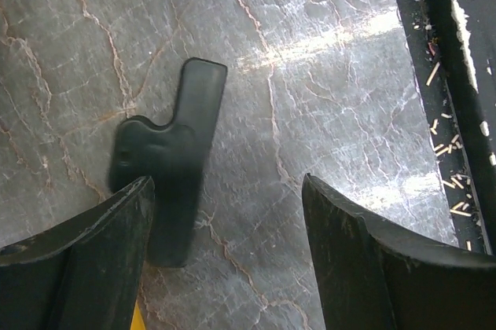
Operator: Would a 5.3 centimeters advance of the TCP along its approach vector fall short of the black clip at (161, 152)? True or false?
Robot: false
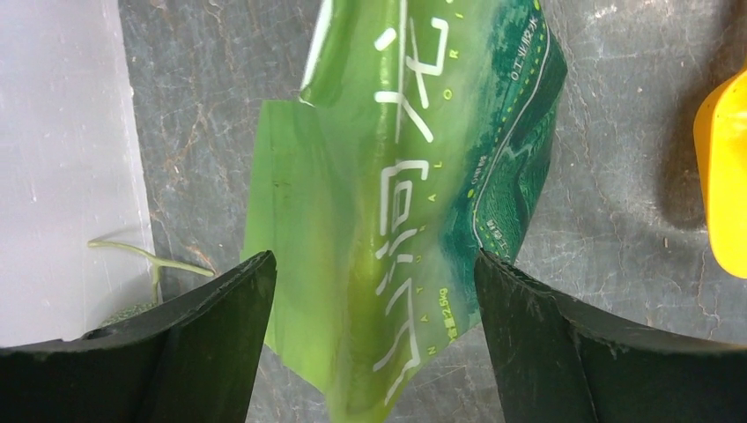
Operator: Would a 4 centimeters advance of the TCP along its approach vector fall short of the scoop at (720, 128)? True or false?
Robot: true
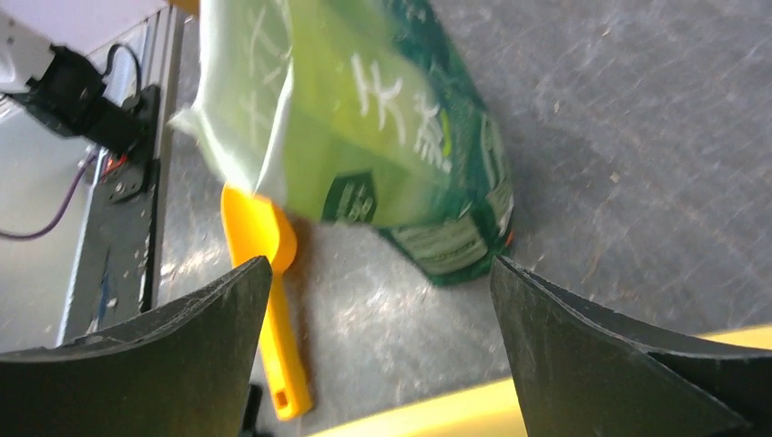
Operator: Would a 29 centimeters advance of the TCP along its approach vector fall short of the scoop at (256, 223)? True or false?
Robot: false
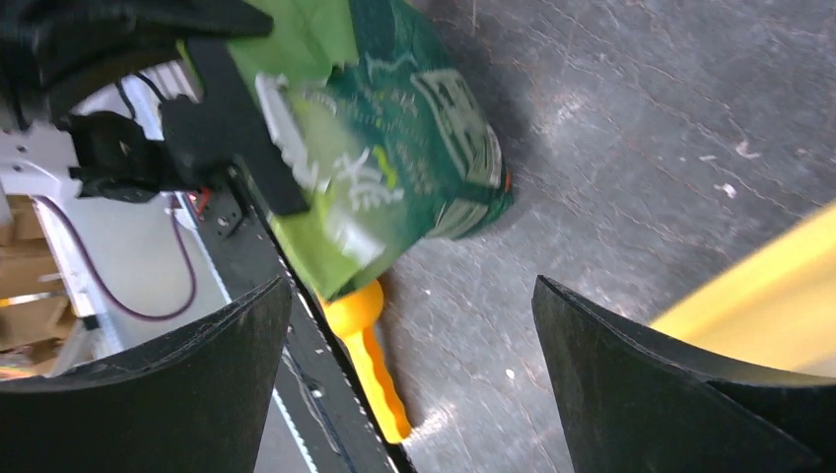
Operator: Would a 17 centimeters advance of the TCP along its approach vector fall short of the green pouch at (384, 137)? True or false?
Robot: false
